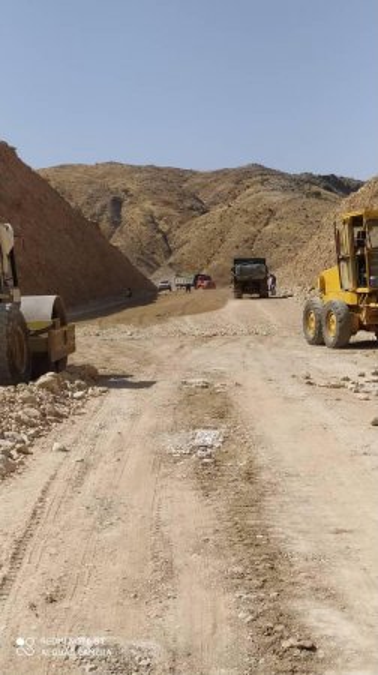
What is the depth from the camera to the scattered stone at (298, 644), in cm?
375.6
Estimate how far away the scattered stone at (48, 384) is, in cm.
1070.3
